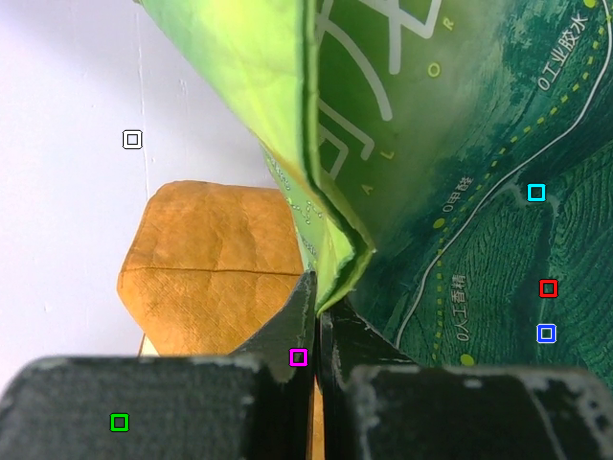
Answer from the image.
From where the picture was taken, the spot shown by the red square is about 184 mm away.
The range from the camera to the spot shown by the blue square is 183 mm.
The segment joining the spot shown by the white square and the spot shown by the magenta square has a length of 506 mm.
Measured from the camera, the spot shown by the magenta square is 78 mm away.
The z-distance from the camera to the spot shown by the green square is 31 mm.
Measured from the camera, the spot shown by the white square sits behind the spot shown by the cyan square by 335 mm.
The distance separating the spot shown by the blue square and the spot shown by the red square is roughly 21 mm.
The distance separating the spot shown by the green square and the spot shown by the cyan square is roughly 195 mm.
